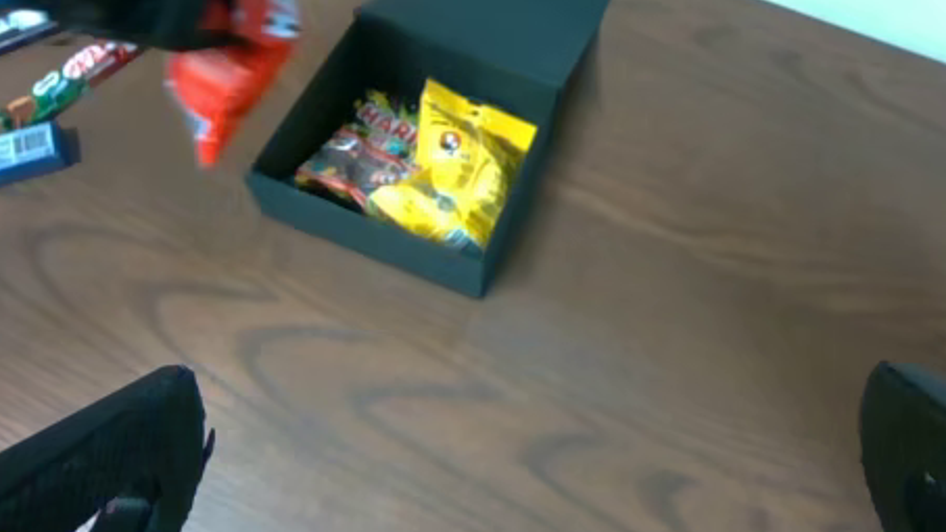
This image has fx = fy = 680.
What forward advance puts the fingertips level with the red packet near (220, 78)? 13.2 inches.
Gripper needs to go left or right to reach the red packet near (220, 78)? Left, that's it.
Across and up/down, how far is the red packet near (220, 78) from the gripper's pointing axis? Shift 7.5 inches left and 2.1 inches down.
